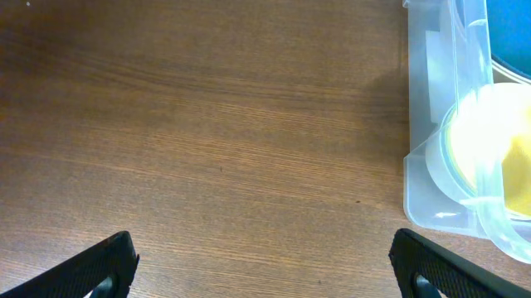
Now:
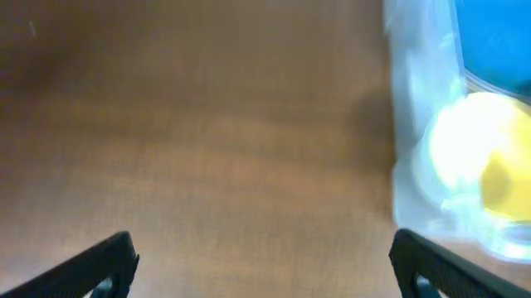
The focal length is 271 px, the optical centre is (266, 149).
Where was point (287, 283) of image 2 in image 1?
[293, 274]
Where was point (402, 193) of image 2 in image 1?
[415, 183]
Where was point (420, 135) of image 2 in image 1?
[436, 124]
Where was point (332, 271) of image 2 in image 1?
[339, 263]
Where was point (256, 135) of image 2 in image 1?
[262, 121]
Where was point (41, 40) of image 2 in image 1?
[36, 21]
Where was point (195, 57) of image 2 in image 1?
[197, 37]
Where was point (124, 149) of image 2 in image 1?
[126, 136]
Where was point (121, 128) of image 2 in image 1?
[123, 115]
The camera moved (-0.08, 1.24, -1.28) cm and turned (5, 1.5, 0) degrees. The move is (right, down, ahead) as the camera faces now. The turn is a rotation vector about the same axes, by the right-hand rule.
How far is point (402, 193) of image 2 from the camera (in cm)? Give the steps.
Match in image 1: (415, 183)
Lens distortion: small
Without the rotation = (415, 183) rotated by (-5, -1.5, 0) degrees = (408, 207)
Disparity in y = 207 - 193 = 14 px
Pixels from centre = 207 - 149 = 58 px
Depth = (focal length * move down - pixels from centre * move ahead) / disparity = (271 * 1.24 - 58 * (-1.28)) / 14 = (336.04 - (-74.24)) / 14 = 410.28 / 14 = 29.3 cm
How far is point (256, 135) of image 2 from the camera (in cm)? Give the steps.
Match in image 1: (262, 121)
Lens distortion: small
Without the rotation = (262, 121) rotated by (-5, -1.5, 0) degrees = (255, 145)
Disparity in y = 145 - 135 = 10 px
Pixels from centre = 145 - 149 = -4 px
Depth = (focal length * move down - pixels from centre * move ahead) / disparity = (271 * 1.24 - (-4) * (-1.28)) / 10 = (336.04 - 5.12) / 10 = 330.92 / 10 = 33.1 cm
